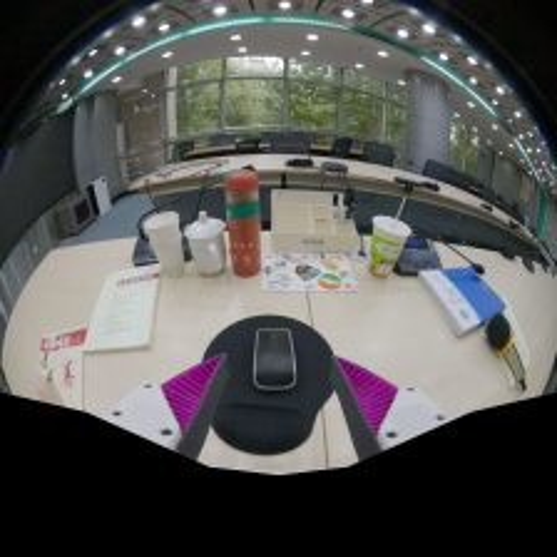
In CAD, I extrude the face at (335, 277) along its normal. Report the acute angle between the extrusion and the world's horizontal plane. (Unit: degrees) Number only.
89

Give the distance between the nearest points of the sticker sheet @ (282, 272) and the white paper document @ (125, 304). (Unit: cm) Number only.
22.9

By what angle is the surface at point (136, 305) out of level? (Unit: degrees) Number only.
1

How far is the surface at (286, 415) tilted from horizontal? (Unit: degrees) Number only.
9

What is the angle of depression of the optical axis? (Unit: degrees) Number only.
40

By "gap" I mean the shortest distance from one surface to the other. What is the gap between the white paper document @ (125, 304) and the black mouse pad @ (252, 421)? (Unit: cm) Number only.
10.4

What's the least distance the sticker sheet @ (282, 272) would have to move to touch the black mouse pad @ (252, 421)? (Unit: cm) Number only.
8.5

